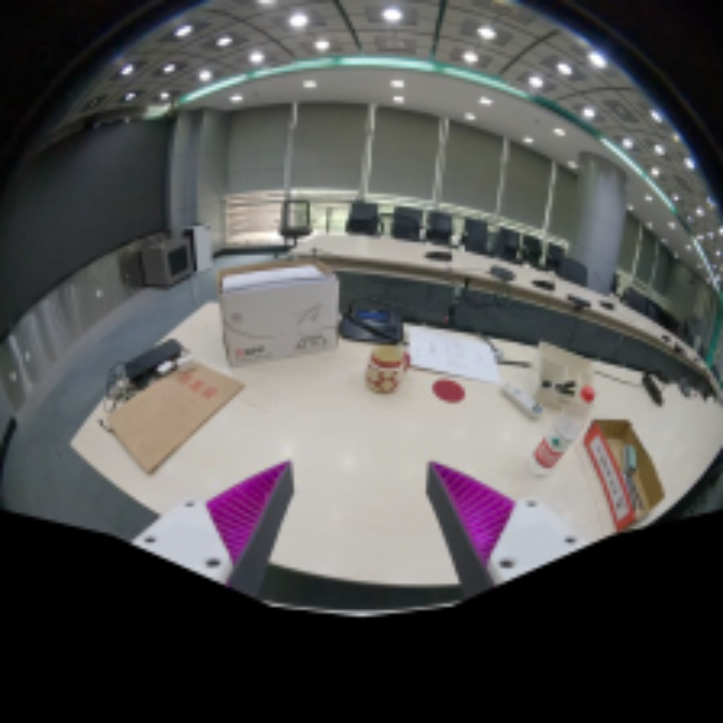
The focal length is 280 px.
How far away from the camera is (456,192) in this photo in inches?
174.93

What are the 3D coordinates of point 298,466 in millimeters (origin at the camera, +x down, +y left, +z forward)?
(199, 121, 492)

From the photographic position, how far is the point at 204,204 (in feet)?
11.65

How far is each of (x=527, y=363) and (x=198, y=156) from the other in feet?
15.86

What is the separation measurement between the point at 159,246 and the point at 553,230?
7270 mm

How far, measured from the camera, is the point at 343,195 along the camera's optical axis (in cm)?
444.2

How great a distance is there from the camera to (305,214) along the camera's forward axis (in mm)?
4472

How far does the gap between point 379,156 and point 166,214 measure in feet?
12.25

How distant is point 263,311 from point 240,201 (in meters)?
5.04

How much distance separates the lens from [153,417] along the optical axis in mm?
513

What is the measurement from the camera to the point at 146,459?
41.5cm

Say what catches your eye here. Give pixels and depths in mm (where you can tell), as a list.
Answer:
- pale tabletop (324, 437): 558 mm
- small patterned cup (388, 369): 647 mm
- ceiling (356, 50)
- long dark conference desk (485, 298)
- dark wall panel (98, 201)
- white box (279, 311): 683 mm

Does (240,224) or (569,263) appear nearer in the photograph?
(569,263)

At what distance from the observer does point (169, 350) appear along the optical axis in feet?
2.25

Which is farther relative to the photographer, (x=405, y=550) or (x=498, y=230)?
(x=498, y=230)

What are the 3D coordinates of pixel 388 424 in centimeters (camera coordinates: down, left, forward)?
(14.1, -5.6, 60.6)

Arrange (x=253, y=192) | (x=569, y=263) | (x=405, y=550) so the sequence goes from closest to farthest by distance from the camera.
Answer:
(x=405, y=550), (x=569, y=263), (x=253, y=192)

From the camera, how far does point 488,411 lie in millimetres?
662
